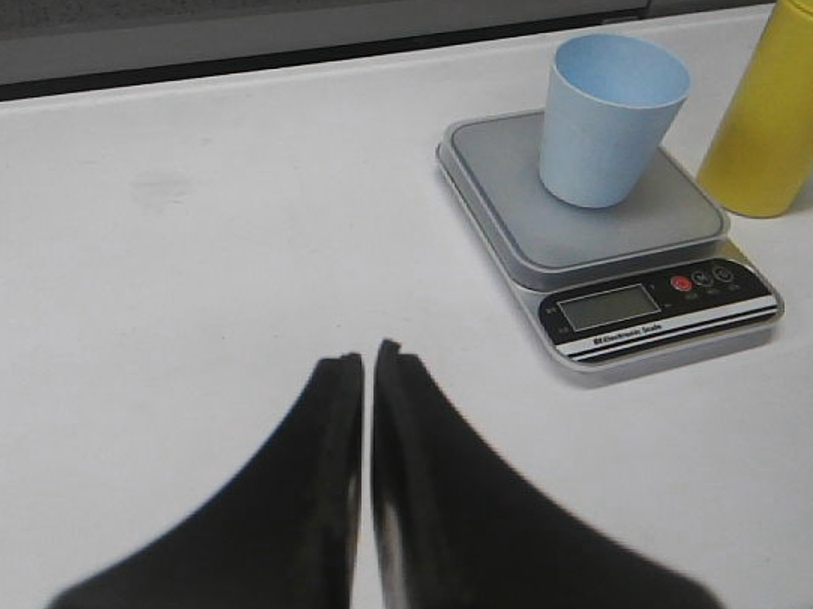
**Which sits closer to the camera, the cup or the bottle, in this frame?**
cup

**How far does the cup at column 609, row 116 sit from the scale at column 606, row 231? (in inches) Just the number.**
3.1

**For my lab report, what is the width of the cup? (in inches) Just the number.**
2.6

